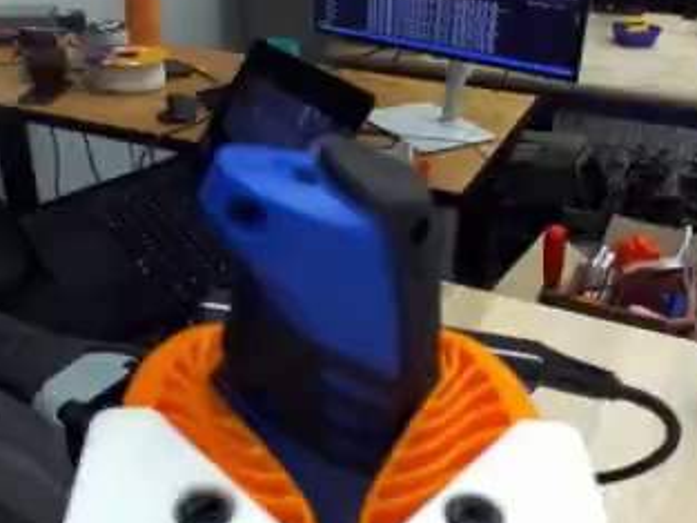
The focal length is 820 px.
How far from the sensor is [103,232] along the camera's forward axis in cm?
105.8

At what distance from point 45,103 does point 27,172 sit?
75.2 cm

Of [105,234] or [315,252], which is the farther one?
[105,234]

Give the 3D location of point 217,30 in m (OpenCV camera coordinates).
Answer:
(-0.557, -0.977, 3.440)

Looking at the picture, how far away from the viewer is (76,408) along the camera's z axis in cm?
40.6

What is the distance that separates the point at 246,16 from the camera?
10.805 ft

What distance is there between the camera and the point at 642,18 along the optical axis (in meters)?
2.476

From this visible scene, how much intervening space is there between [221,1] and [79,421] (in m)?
3.258

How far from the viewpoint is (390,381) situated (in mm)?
160

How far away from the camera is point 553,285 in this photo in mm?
1049

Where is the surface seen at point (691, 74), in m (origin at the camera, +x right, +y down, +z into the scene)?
(0.863, -0.472, 2.111)

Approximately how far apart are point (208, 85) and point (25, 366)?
1.553 metres

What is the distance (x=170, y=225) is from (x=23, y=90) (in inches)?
41.15

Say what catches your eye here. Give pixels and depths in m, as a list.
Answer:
- screwdriver [315,274]: 0.153 m

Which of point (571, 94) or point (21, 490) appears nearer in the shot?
point (21, 490)

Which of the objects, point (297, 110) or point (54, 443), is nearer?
point (54, 443)

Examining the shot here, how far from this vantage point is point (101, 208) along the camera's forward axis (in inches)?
43.89

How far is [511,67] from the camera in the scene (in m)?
1.475
